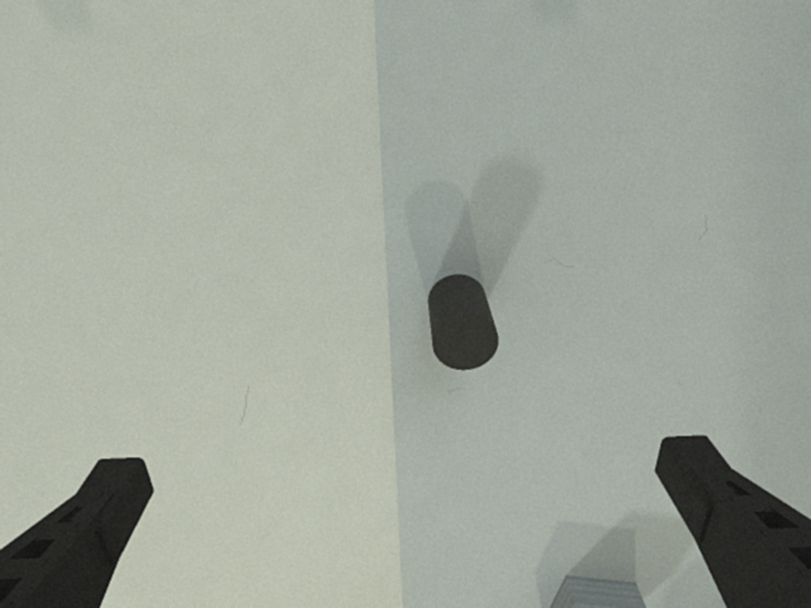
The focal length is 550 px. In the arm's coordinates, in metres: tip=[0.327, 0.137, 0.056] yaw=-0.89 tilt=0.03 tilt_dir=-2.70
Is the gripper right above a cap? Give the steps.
Cap: pixel (461, 323)
Spot straight below the gripper: (401, 302)
Gap right in the image ≈ 0.017 m
Gap up in the image ≈ 0.007 m, after correcting for the viewing angle (in raw pixels, the point is below the landing spot)
Image right, in the arm's axes = (cos(yaw), sin(yaw)) = (cos(-0.89), sin(-0.89)) = (0.629, -0.777)
Image up, in the arm's axes = (-sin(yaw), cos(yaw)) = (0.777, 0.629)
Move = gap right × image right + gap up × image up = 0.017 × (0.629, -0.777) + 0.007 × (0.777, 0.629) = (0.016, -0.009) m
New position = tip + move = (0.327, 0.137) + (0.016, -0.009) = (0.343, 0.128) m
Length of the move = √(0.016² + (-0.009)²) = 0.018 m
Lined up (within 0.02 m)? 0.018 < 0.02, so yes
